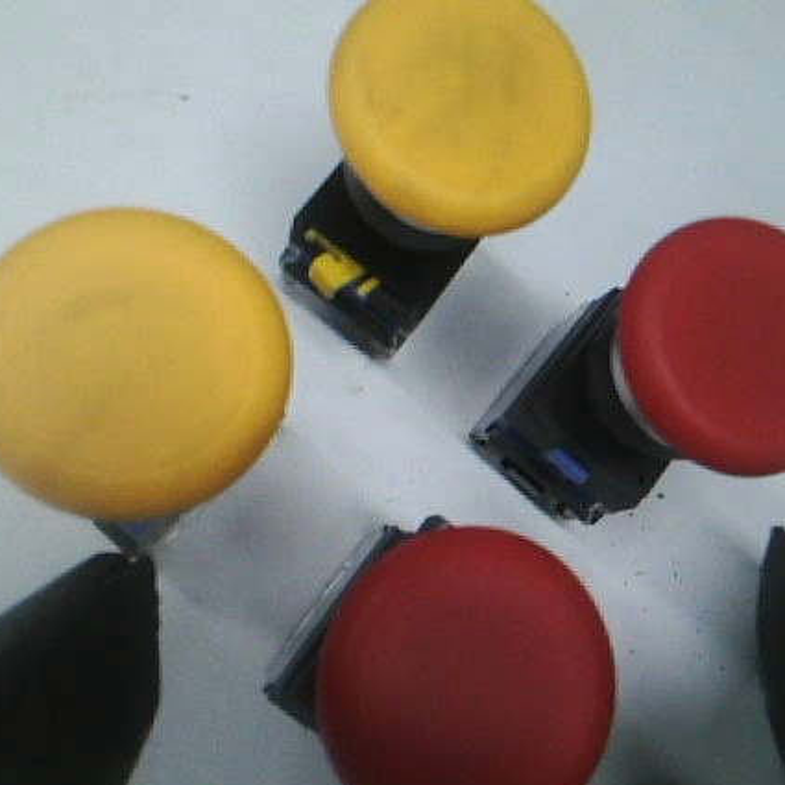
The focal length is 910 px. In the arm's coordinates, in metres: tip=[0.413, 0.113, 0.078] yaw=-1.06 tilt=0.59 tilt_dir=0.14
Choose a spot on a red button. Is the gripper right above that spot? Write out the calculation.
Red button: at (466, 691)
Where the gripper would land: (458, 664)
Gap right in the image ≈ 0.000 m
Gap up in the image ≈ -0.002 m
Image right, in the arm's axes = (cos(yaw), sin(yaw)) = (cos(-1.06), sin(-1.06)) = (0.489, -0.872)
Image up, in the arm's axes = (-sin(yaw), cos(yaw)) = (0.872, 0.489)
Move = gap right × image right + gap up × image up = 0.000 × (0.489, -0.872) + (-0.002) × (0.872, 0.489) = (-0.002, -0.001) m
Goal = tip + move = (0.413, 0.113) + (-0.002, -0.001) = (0.411, 0.112) m
Length of the move = √((-0.002)² + (-0.001)²) = 0.002 m
Lined up (within 0.02 m)? 0.002 < 0.02, so yes
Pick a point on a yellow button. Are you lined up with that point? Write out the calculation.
Yellow button: at (124, 342)
Where the gripper would land: (458, 664)
Gap right in the image ≈ -0.043 m
Gap up in the image ≈ 0.038 m
Image right, in the arm's axes = (cos(yaw), sin(yaw)) = (cos(-1.06), sin(-1.06)) = (0.489, -0.872)
Image up, in the arm's axes = (-sin(yaw), cos(yaw)) = (0.872, 0.489)
Move = gap right × image right + gap up × image up = -0.043 × (0.489, -0.872) + 0.038 × (0.872, 0.489) = (0.012, 0.056) m
Goal = tip + move = (0.413, 0.113) + (0.012, 0.056) = (0.425, 0.169) m
Length of the move = √(0.012² + 0.056²) = 0.057 m
Lined up (within 0.02 m)? 0.057 ≥ 0.02, so no
